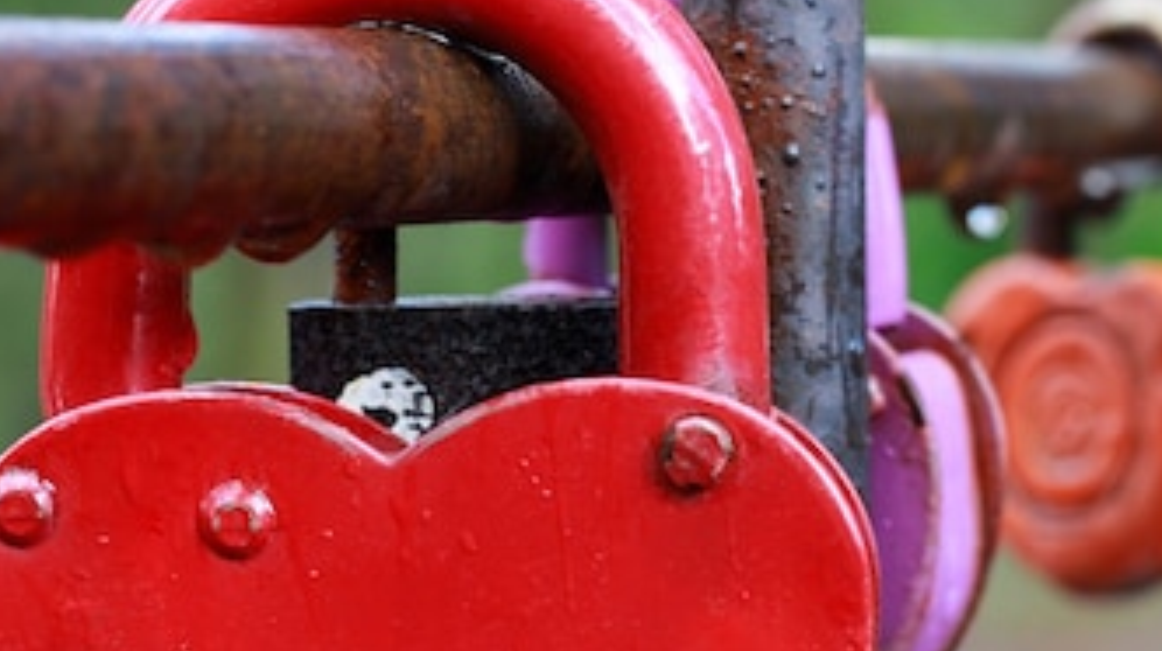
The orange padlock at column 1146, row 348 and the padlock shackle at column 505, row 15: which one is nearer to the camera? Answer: The padlock shackle.
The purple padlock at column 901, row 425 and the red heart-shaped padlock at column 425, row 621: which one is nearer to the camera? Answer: The red heart-shaped padlock.
